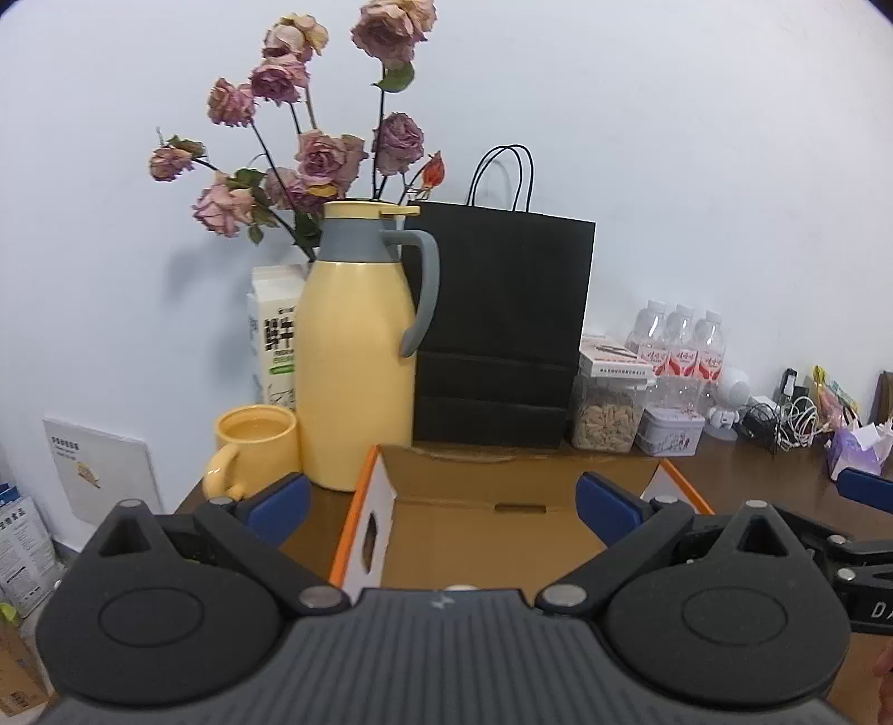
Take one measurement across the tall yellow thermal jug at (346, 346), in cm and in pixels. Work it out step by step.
Actual span ≈ 11.3 cm
Opposite edges: (294, 346), (401, 348)
Span in pixels = √((401 - 294)² + (348 - 346)²) = 107 px
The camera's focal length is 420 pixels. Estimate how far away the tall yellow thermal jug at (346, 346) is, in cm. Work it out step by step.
Depth = focal length · actual span / span in pixels = 420 · 11.3 / 107 = 44.4 cm
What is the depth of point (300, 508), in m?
0.126
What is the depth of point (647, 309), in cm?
63.7
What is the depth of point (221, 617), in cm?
4.8
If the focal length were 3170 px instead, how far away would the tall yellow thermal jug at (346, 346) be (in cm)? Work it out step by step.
Depth = focal length · actual span / span in pixels = 3170 · 11.3 / 107 = 334.8 cm
